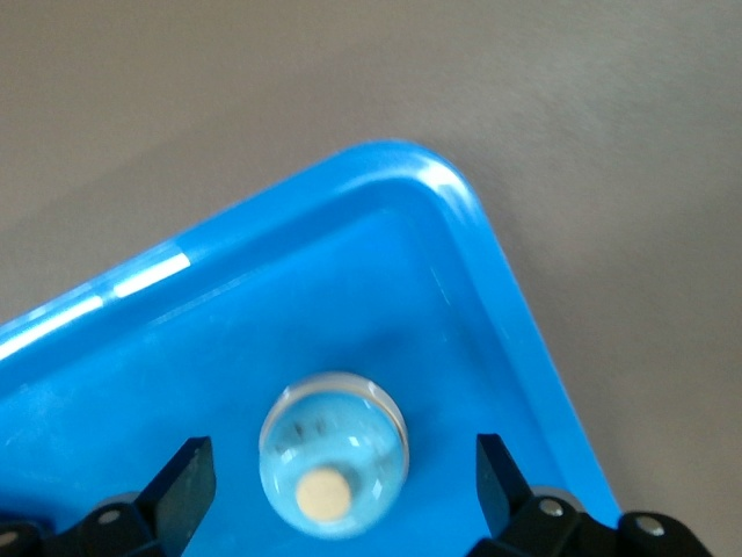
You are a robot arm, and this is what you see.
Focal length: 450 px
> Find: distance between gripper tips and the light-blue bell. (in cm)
My estimate: 0.8 cm.
